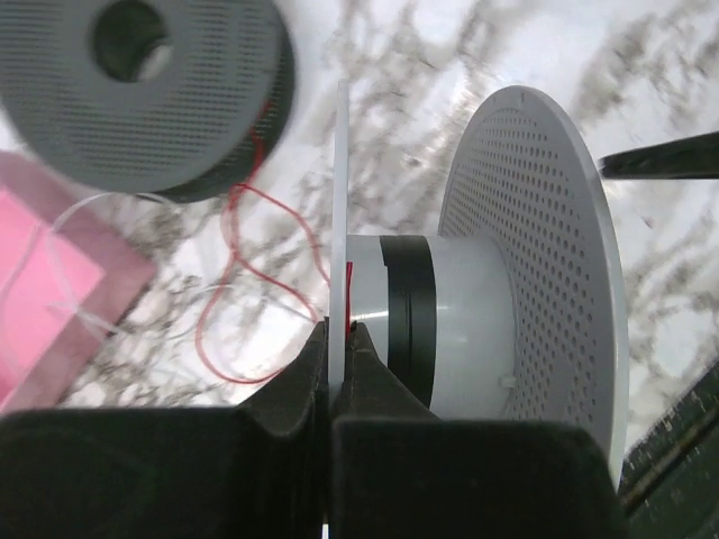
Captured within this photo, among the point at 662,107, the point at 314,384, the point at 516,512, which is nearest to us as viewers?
the point at 516,512

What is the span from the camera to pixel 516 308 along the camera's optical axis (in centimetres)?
15.3

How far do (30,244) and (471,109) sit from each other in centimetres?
37.3

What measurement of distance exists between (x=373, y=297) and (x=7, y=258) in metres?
0.365

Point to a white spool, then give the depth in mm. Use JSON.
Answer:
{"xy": [449, 316], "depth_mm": 155}

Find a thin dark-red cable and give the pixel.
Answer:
(256, 271)

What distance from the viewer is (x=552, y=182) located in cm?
13.0

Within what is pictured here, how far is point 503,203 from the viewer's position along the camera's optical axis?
0.164 metres

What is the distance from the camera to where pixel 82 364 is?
36.3 cm

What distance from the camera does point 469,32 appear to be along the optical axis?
1.099 feet

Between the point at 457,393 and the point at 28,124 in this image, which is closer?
the point at 457,393

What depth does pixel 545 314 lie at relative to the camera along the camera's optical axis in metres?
0.133

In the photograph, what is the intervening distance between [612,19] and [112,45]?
0.367m

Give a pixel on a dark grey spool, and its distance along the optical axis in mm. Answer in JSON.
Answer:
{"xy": [158, 91], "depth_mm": 285}

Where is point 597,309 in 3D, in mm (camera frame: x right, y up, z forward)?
(57, -8, 107)

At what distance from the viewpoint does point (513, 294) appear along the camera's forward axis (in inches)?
6.14

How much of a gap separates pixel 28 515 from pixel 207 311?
34.5cm

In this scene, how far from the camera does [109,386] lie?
367 mm

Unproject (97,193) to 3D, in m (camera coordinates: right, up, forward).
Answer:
(-0.219, 0.067, 0.359)
